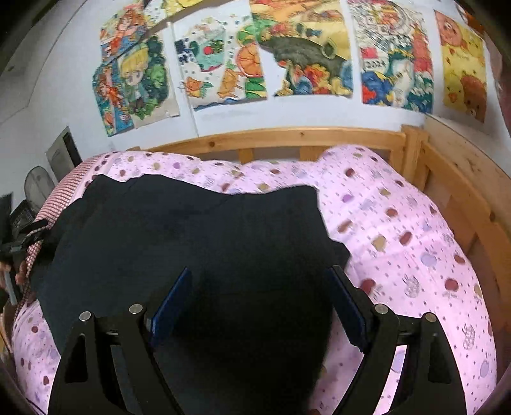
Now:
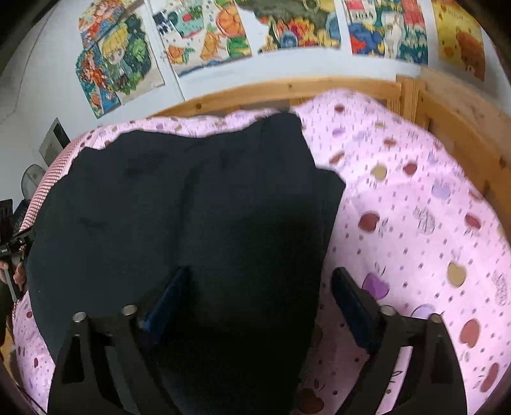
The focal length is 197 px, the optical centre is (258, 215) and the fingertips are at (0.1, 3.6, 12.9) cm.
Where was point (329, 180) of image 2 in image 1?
[338, 250]
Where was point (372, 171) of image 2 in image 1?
[373, 242]
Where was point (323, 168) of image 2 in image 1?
[334, 240]
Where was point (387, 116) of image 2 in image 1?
[391, 179]
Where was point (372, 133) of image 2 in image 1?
[377, 201]
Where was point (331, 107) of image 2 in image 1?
[342, 169]
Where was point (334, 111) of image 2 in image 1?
[345, 174]
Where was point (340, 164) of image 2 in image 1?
[348, 233]
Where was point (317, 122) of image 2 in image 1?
[329, 184]
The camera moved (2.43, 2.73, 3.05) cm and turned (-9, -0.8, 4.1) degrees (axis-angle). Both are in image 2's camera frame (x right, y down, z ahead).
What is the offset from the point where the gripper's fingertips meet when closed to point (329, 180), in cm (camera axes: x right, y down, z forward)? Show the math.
Same point in image 1: (338, 250)
Lens distortion: too large to triangulate
Depth by eye ≈ 14.4 cm
Right of the camera ≈ 5.5 cm
Down from the camera ≈ -2.7 cm
Offset = (right, down, depth) − fingertips = (5.5, -2.7, 14.4) − (0.1, 3.6, 12.9) = (5.4, -6.3, 1.5) cm
Would closing now pinch that exact spot? no
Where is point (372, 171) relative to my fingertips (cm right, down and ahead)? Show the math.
Same point in image 1: (373, 242)
Lens distortion: too large to triangulate
Depth by eye ≈ 13.9 cm
Right of the camera ≈ 9.3 cm
Down from the camera ≈ -3.6 cm
Offset = (right, down, depth) − fingertips = (9.3, -3.6, 13.9) − (0.1, 3.6, 12.9) = (9.2, -7.2, 1.0) cm
Would closing now pinch that exact spot? no
